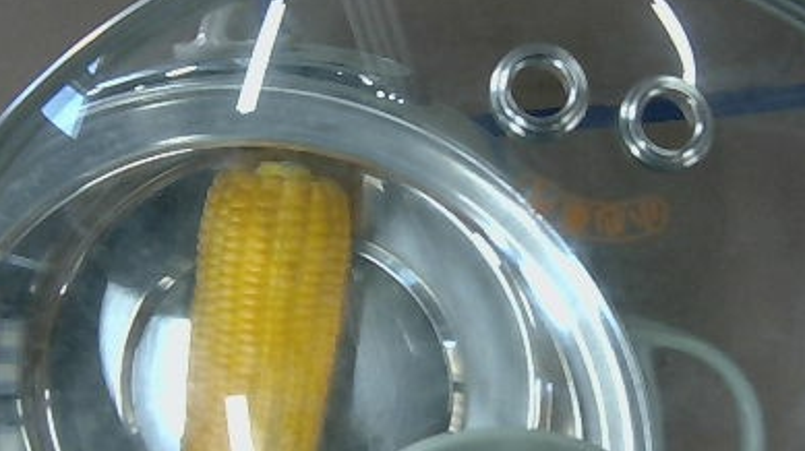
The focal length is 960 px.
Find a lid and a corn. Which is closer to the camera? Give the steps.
Lid: at (406, 178), depth ≈ 24.6 cm
Corn: at (276, 222), depth ≈ 28.9 cm
Compare the depths: 24.6 < 28.9
Answer: lid
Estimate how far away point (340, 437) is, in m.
0.290
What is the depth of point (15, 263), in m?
0.205
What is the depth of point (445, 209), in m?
0.260
